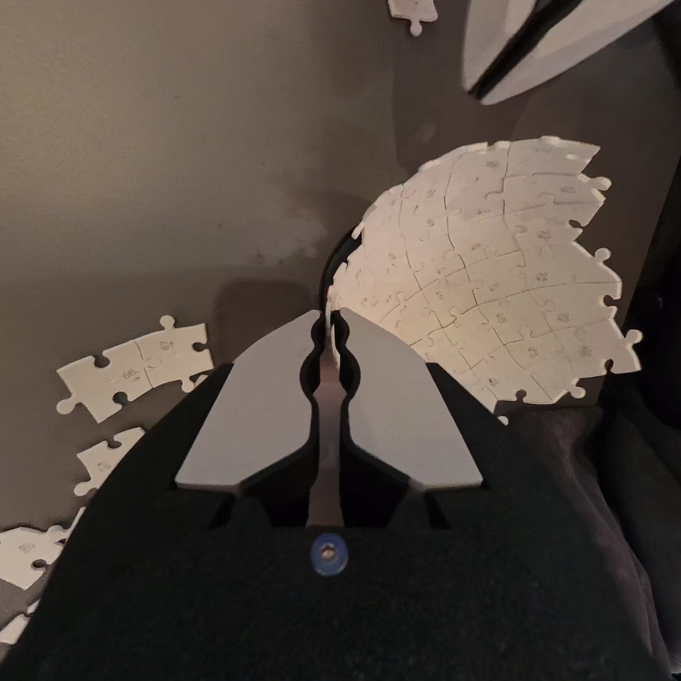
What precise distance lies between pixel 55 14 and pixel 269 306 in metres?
0.123

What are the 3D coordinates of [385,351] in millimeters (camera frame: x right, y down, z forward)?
(14, 3, 101)

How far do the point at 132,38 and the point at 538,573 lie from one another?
190mm

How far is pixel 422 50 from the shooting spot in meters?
0.159

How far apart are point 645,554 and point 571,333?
0.247 meters

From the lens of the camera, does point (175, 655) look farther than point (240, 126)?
No

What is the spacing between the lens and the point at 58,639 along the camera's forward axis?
43mm

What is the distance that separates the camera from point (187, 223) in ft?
0.440

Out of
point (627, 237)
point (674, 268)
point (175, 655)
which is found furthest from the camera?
point (674, 268)

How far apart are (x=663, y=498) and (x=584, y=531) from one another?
1.117ft

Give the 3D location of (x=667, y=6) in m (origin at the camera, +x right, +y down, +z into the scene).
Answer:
(0.233, -0.240, 0.227)

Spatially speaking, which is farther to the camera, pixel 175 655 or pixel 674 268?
pixel 674 268

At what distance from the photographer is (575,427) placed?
11.82 inches

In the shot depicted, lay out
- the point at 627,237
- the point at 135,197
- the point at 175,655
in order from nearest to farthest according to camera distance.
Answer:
the point at 175,655, the point at 135,197, the point at 627,237

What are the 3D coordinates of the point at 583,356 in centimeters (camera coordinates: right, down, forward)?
(11.4, 0.7, 15.2)

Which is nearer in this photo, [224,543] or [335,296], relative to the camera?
[224,543]

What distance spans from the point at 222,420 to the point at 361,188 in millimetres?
140

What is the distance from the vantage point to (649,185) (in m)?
0.288

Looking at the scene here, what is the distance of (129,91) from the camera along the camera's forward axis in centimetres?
11.3

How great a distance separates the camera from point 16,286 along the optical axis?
0.377 ft

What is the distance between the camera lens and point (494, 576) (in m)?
0.048

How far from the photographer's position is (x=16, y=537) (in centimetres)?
13.7

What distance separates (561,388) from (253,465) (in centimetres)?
15.7
